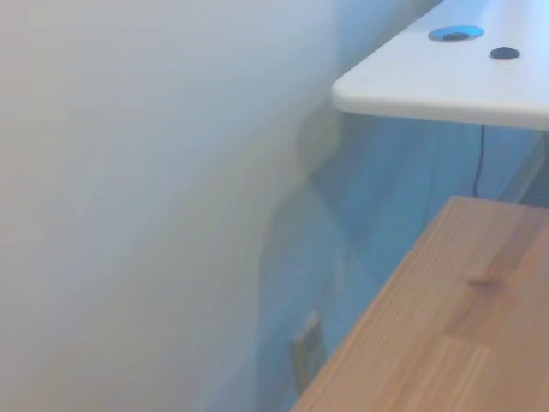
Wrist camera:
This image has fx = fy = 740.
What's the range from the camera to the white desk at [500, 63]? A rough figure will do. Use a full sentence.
The camera is separated from the white desk at [500, 63] by 87 centimetres.
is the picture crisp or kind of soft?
kind of soft and blurry
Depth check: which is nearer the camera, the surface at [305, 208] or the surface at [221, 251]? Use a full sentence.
Measured from the camera, the closer of the surface at [305, 208] and the surface at [221, 251] is the surface at [221, 251].
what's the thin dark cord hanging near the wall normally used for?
probably carrying power or data
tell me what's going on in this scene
a white tabletop with rounded corners and a couple of round fittings sticks out at the upper right, with a wooden surface below it. a pale wall fills the left side, with bluish shadows falling across it. a dark cord hangs behind, and there's a small boxy thing low on the wall.
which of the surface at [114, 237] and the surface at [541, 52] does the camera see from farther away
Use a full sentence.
Out of the surface at [114, 237] and the surface at [541, 52], the one further from the camera is the surface at [541, 52].
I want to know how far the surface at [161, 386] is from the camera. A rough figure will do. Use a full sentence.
Looking through the camera, the surface at [161, 386] is about 82 centimetres away.
